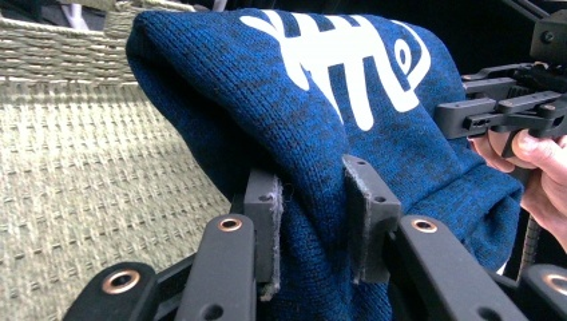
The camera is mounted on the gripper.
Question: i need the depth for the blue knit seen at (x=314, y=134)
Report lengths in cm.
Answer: Roughly 8.5 centimetres.

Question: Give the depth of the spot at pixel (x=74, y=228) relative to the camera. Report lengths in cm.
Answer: Roughly 23.4 centimetres.

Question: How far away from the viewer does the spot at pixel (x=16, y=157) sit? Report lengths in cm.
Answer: Roughly 24.9 centimetres.

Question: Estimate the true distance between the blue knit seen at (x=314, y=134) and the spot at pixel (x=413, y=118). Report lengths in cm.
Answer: Roughly 10.2 centimetres.

